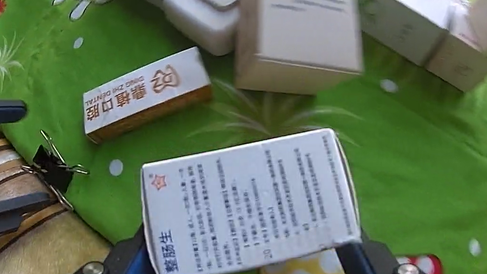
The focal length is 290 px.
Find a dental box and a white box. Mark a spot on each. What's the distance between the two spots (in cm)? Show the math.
Dental box: pixel (147, 96), depth ~ 15.7 cm
White box: pixel (252, 206), depth ~ 8.7 cm
Difference across the image ~ 7.3 cm
Depth difference = 15.7 - 8.7 = 7.0 cm
Straight-line distance = sqrt(difference across the image**2 + depth difference**2) = sqrt(7.3**2 + 7.0**2) = 10.1 cm
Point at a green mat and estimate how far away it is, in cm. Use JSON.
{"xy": [414, 148], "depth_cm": 15.9}
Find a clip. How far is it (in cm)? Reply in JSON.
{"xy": [52, 167], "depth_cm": 14.4}
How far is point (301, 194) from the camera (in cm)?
8.9
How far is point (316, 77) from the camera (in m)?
0.135
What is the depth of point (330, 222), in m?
0.086
